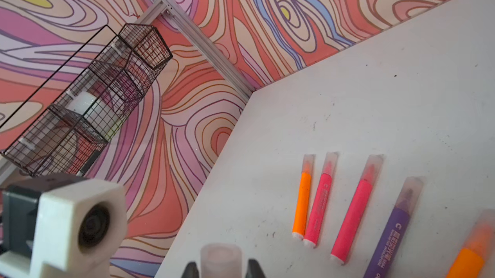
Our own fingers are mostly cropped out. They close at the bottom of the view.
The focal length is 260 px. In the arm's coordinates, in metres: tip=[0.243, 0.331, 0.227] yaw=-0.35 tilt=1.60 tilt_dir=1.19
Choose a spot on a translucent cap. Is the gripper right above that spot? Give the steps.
Translucent cap: at (330, 160)
Spot straight below the gripper: (221, 275)
Offset right in the picture ≈ 0.032 m
Offset up in the picture ≈ 0.276 m
Picture right, in the arm's axes = (cos(yaw), sin(yaw)) = (cos(-0.35), sin(-0.35)) = (0.939, -0.343)
Picture up, in the arm's axes = (-sin(yaw), cos(yaw)) = (0.343, 0.939)
Move = offset right × picture right + offset up × picture up = 0.032 × (0.939, -0.343) + 0.276 × (0.343, 0.939) = (0.125, 0.248) m
New position = tip + move = (0.243, 0.331) + (0.125, 0.248) = (0.368, 0.579) m
Length of the move = √(0.125² + 0.248²) = 0.278 m
Lined up (within 0.02 m)? 0.278 ≥ 0.02, so no
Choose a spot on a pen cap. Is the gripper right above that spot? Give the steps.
Pen cap: at (414, 182)
Spot straight below the gripper: (221, 275)
Offset right in the picture ≈ 0.092 m
Offset up in the picture ≈ 0.174 m
Picture right, in the arm's axes = (cos(yaw), sin(yaw)) = (cos(-0.35), sin(-0.35)) = (0.939, -0.343)
Picture up, in the arm's axes = (-sin(yaw), cos(yaw)) = (0.343, 0.939)
Move = offset right × picture right + offset up × picture up = 0.092 × (0.939, -0.343) + 0.174 × (0.343, 0.939) = (0.146, 0.132) m
New position = tip + move = (0.243, 0.331) + (0.146, 0.132) = (0.389, 0.463) m
Length of the move = √(0.146² + 0.132²) = 0.197 m
Lined up (within 0.02 m)? 0.197 ≥ 0.02, so no
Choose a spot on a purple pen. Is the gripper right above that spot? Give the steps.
Purple pen: at (395, 227)
Spot straight below the gripper: (221, 275)
Offset right in the picture ≈ 0.049 m
Offset up in the picture ≈ 0.139 m
Picture right, in the arm's axes = (cos(yaw), sin(yaw)) = (cos(-0.35), sin(-0.35)) = (0.939, -0.343)
Picture up, in the arm's axes = (-sin(yaw), cos(yaw)) = (0.343, 0.939)
Move = offset right × picture right + offset up × picture up = 0.049 × (0.939, -0.343) + 0.139 × (0.343, 0.939) = (0.094, 0.114) m
New position = tip + move = (0.243, 0.331) + (0.094, 0.114) = (0.337, 0.445) m
Length of the move = √(0.094² + 0.114²) = 0.148 m
Lined up (within 0.02 m)? 0.148 ≥ 0.02, so no
